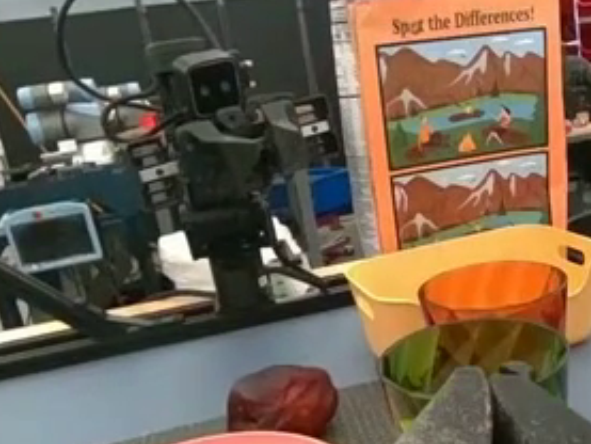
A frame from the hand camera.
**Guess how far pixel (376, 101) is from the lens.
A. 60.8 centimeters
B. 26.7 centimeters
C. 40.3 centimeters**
A.

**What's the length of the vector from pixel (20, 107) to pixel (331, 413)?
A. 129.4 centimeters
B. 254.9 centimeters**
B.

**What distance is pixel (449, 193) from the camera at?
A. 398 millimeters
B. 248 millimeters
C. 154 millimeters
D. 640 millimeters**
D.

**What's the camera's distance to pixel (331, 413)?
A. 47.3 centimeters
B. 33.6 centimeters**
A.

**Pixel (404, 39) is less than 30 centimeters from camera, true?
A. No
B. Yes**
A.

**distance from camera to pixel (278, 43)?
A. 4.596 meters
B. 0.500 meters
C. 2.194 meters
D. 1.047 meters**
A.

